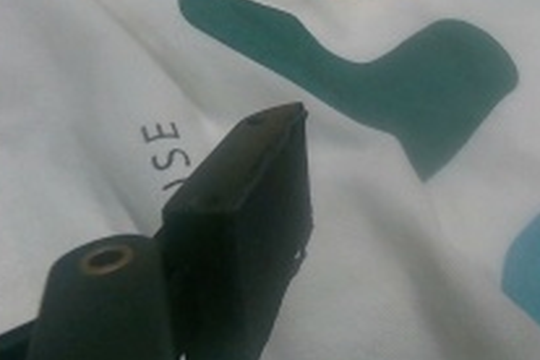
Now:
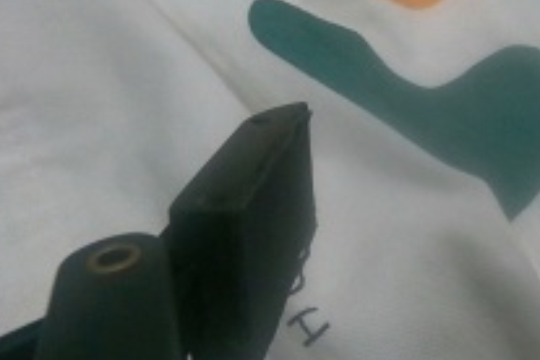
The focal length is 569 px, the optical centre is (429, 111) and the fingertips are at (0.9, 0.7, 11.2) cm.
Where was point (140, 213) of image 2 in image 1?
[71, 184]
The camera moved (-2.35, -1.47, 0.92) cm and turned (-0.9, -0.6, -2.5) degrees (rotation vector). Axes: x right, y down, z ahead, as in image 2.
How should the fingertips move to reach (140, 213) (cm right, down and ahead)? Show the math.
Match in image 1: (71, 184)
Lens distortion: small
Without the rotation = (71, 184) rotated by (0.9, 0.6, 2.5) degrees = (77, 159)
Disparity in x = 77 - 140 = -63 px
Pixels from centre = 77 - 429 = -352 px
Depth = (focal length · move right - pixels from centre · move ahead) / disparity = (569 · (-2.35) - (-352) · 0.92) / (-63) = (-1337.15 - (-323.84)) / (-63) = -1013.31 / (-63) = 16.1 cm
Right of the camera = (x - centre x) · depth / focal length = (140 - 429) · 16.1 / 569 = -8.2 cm
Down from the camera = (y - centre y) · depth / focal length = (213 - 111) · 16.1 / 569 = 2.9 cm
Offset = (right, down, depth) - fingertips = (-8.2, 2.9, 16.1) - (0.9, 0.7, 11.2) = (-9.1, 2.2, 4.9) cm
Between the fingers? no
